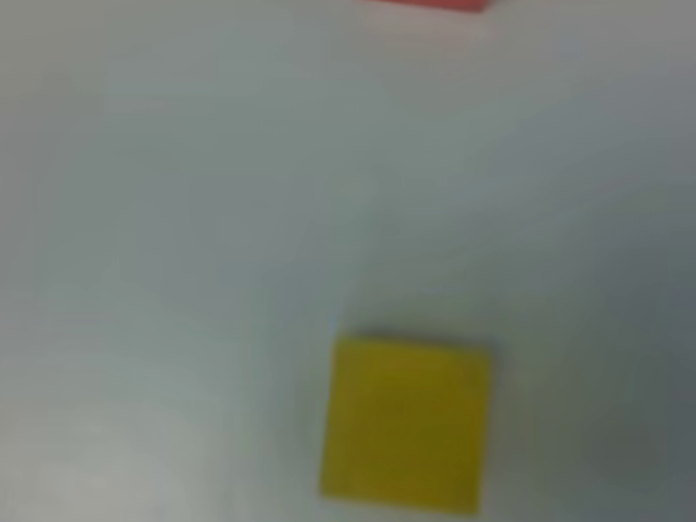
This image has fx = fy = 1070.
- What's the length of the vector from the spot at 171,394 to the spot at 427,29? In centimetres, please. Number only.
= 13.4
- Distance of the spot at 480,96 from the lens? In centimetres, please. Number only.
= 32.5
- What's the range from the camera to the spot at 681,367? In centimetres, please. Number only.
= 31.2
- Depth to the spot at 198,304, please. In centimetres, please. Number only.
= 31.3
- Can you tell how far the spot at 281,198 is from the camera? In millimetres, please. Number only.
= 319
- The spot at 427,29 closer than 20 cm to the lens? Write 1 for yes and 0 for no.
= 0
